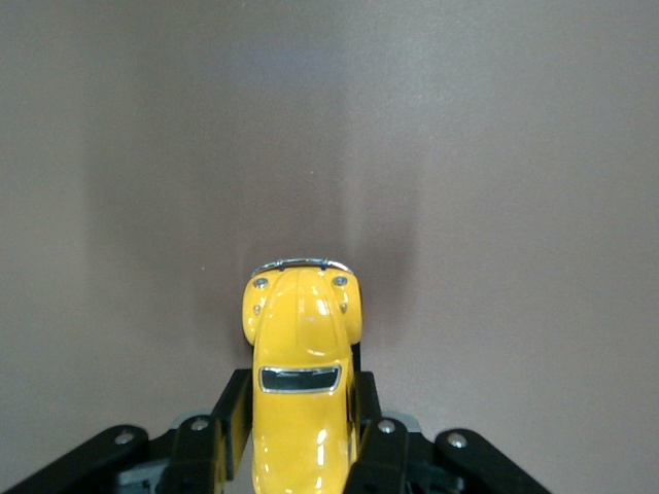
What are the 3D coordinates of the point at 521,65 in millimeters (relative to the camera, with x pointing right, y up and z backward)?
(79, 76, -164)

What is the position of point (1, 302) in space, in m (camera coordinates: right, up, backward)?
(-0.140, -0.023, -0.167)

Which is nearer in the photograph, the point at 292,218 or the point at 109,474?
the point at 109,474

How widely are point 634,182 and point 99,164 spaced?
22.5cm

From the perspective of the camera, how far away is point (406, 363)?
17.2 centimetres

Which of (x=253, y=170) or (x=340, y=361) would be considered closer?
(x=340, y=361)

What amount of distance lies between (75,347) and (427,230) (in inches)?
6.24

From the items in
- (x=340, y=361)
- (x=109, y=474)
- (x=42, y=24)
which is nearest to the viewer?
(x=109, y=474)

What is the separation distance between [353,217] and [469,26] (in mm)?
92

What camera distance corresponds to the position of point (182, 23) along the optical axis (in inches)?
6.32

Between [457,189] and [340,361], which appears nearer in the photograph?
[340,361]

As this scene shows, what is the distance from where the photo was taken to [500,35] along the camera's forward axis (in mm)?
163

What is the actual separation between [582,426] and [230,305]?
0.537 ft

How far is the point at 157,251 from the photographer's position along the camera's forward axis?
6.57 inches

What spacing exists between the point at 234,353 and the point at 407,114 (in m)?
0.124

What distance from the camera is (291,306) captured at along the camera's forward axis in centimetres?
14.1

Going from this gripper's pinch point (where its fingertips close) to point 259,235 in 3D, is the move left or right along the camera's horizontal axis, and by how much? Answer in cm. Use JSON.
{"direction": "left", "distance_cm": 1.9}

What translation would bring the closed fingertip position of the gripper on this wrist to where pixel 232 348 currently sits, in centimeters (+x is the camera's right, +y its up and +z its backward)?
(-3.2, 1.7, -0.7)

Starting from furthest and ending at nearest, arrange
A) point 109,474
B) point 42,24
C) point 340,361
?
point 42,24 > point 340,361 > point 109,474

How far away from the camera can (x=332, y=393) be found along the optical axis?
0.446 feet

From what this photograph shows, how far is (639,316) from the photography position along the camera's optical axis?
0.171 m

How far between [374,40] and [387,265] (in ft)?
0.303

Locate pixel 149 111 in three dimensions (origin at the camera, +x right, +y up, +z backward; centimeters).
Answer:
(-7.5, 5.6, -16.3)

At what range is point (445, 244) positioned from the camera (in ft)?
0.553

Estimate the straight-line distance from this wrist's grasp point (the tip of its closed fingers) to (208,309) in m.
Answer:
0.054

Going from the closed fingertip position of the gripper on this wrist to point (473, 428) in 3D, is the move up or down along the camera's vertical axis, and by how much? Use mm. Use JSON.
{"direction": "down", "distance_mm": 20}

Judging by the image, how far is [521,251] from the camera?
169 millimetres
